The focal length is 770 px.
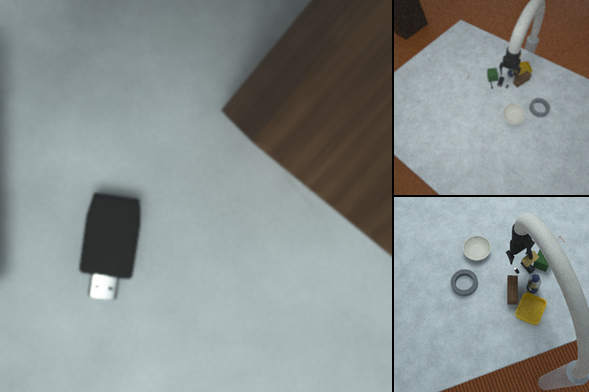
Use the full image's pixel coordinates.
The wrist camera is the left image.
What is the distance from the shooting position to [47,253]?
0.209 m

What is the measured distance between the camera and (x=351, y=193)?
0.151 m

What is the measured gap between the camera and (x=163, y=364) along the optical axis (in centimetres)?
21.9

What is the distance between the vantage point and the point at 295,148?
148mm

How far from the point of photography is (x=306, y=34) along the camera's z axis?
6.86 inches

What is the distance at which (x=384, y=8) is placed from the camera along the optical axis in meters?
0.144

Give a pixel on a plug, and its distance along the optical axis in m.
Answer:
(109, 243), 0.204 m

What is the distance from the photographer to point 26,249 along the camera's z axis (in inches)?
8.20

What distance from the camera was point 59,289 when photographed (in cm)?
21.1
